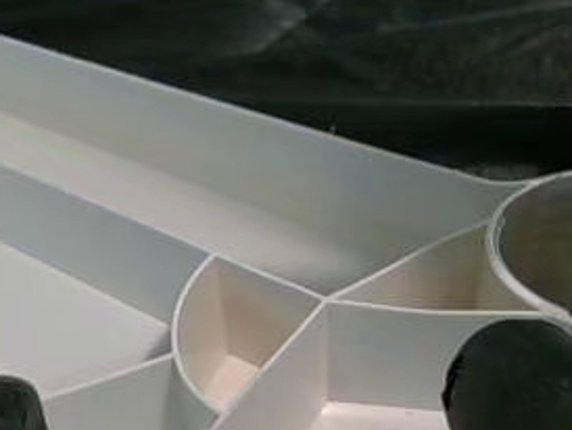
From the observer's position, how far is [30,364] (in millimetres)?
206

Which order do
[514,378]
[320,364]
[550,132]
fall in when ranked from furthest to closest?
[550,132] → [320,364] → [514,378]

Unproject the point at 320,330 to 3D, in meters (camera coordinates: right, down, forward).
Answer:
(0.007, 0.025, 0.185)

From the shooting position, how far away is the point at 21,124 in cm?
29.2

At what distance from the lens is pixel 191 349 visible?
0.639ft

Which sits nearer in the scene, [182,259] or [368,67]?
[182,259]

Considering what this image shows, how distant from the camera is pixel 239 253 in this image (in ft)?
0.768

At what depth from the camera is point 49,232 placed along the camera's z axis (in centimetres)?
22.9

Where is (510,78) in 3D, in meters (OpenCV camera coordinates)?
(0.073, -0.045, 0.299)

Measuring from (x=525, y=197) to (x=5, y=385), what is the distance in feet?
0.434

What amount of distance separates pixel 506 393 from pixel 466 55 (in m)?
0.235

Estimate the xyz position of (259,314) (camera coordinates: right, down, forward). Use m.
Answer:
(-0.006, 0.023, 0.199)

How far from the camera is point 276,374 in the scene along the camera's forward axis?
17.7 centimetres

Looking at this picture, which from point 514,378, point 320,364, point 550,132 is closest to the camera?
point 514,378

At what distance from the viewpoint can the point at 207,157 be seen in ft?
0.829

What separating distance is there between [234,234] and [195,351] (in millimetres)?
53

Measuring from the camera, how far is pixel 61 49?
0.332m

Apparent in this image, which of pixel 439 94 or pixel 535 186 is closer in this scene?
pixel 535 186

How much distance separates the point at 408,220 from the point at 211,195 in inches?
2.50

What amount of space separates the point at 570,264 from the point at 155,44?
19.4 cm

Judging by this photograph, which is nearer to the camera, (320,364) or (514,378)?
(514,378)

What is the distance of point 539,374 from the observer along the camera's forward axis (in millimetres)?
89
